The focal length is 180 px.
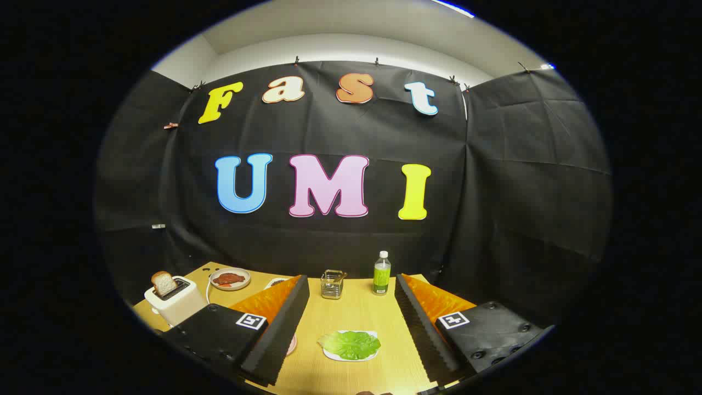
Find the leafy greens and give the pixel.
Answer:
[351, 344]

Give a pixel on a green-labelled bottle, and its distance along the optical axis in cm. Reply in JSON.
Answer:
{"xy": [381, 272], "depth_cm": 61.4}

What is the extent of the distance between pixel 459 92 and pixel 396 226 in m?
1.092

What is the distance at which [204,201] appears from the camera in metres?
0.752

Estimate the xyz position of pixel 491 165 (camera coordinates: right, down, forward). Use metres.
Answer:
(0.696, -0.229, 0.713)

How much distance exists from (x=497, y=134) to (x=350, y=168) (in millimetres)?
817

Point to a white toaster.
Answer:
(175, 299)

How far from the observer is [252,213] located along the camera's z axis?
789 millimetres

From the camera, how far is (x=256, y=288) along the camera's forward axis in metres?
0.619

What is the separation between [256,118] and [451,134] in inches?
42.10

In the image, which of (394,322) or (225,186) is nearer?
(394,322)

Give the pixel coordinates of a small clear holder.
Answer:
[332, 284]

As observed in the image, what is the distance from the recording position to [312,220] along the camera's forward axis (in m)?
0.822

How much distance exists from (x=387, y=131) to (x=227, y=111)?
946mm

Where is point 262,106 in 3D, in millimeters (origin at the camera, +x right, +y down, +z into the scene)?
(-503, -610, 734)

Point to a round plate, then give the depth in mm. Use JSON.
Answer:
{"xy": [229, 278], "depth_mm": 611}

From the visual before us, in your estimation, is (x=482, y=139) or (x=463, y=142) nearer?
(x=482, y=139)

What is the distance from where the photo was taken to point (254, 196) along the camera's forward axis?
779 millimetres

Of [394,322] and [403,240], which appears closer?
[394,322]

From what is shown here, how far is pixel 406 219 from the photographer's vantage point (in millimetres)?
871

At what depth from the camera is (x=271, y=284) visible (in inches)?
25.78

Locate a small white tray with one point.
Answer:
[329,354]

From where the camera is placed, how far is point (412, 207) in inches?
34.15
